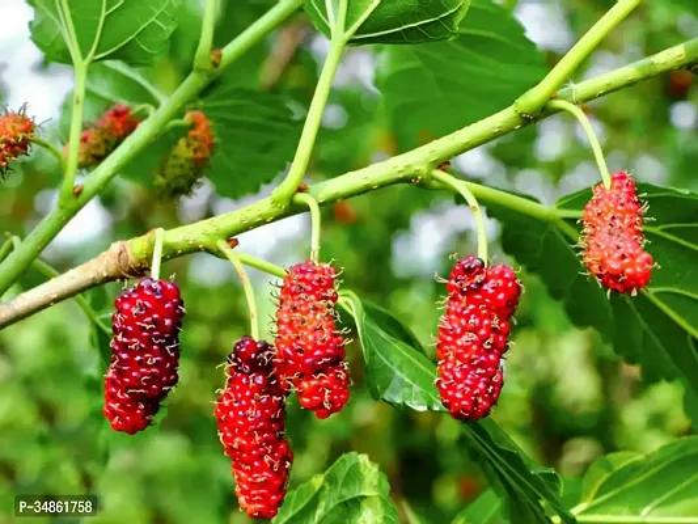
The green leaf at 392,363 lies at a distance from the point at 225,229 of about 0.040 m.
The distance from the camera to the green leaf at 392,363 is 0.268 m.
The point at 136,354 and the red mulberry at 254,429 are 0.022 m apart.
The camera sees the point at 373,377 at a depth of 0.266 m.
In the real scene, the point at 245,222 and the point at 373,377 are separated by 0.038 m, point to point.
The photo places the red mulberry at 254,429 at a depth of 0.237 m.
